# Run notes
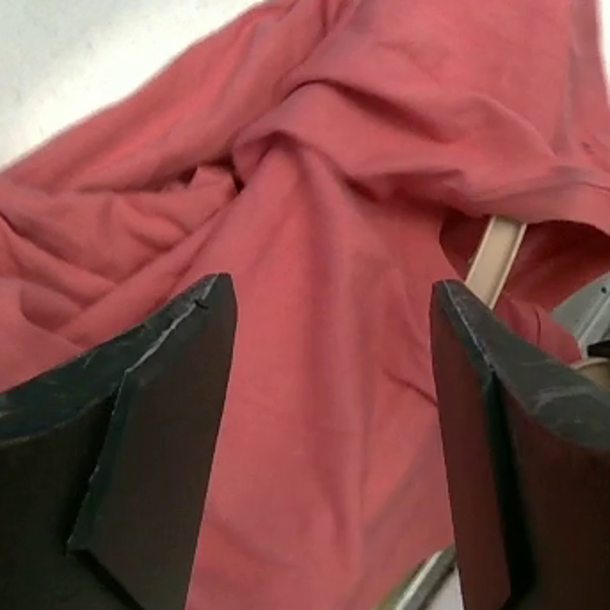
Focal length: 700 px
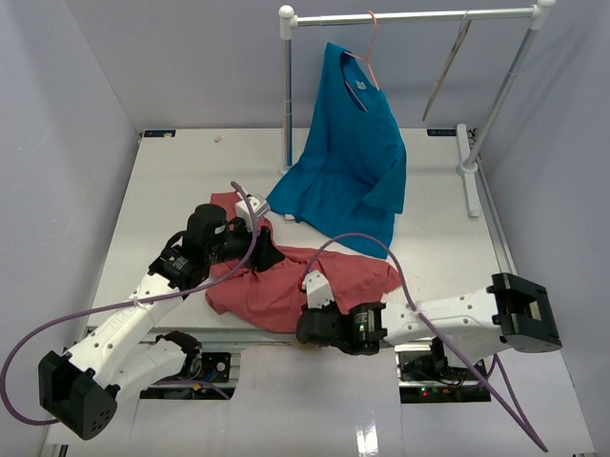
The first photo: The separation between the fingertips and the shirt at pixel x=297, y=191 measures 0.156 meters.
